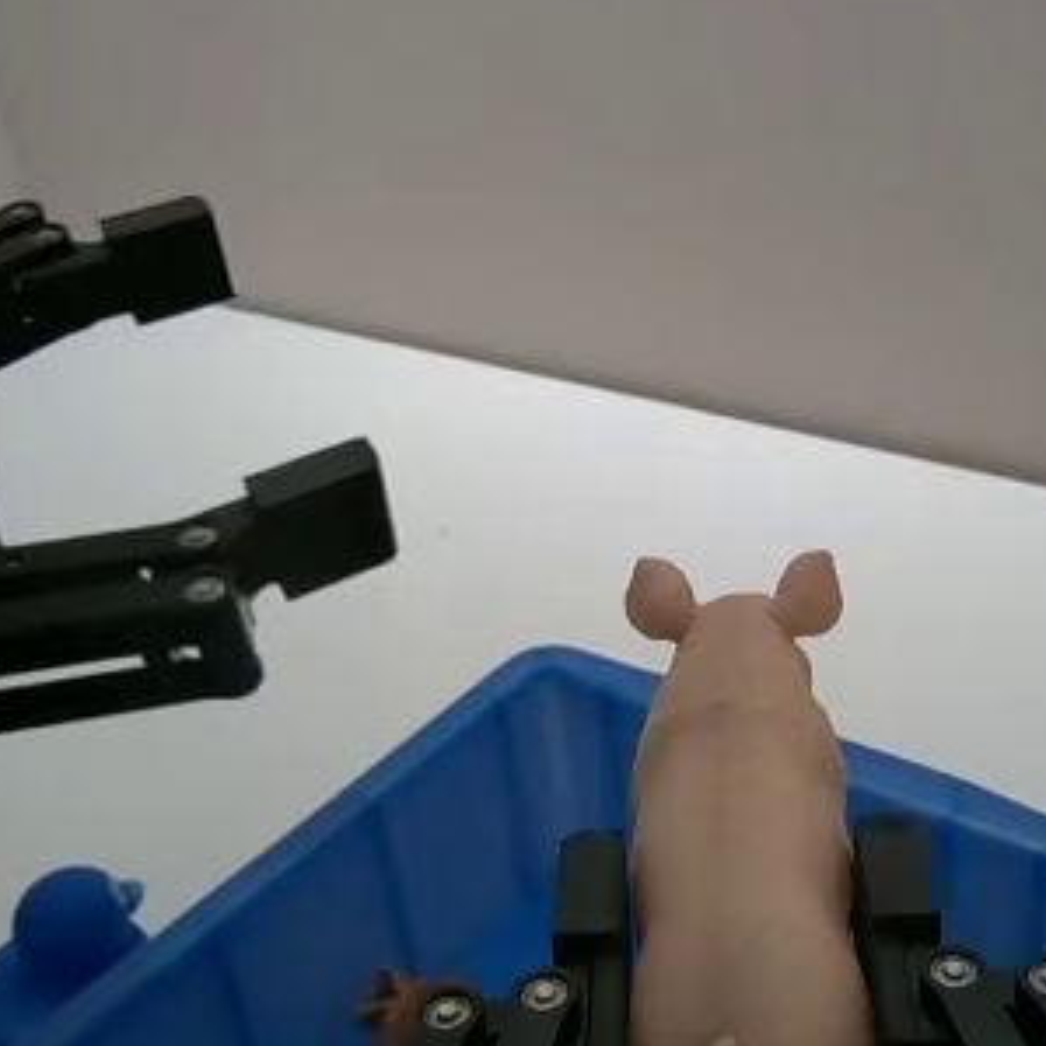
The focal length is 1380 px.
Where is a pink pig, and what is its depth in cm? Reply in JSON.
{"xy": [750, 1009], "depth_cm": 13.9}
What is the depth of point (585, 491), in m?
0.60
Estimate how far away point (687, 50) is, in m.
0.57
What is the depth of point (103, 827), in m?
0.43
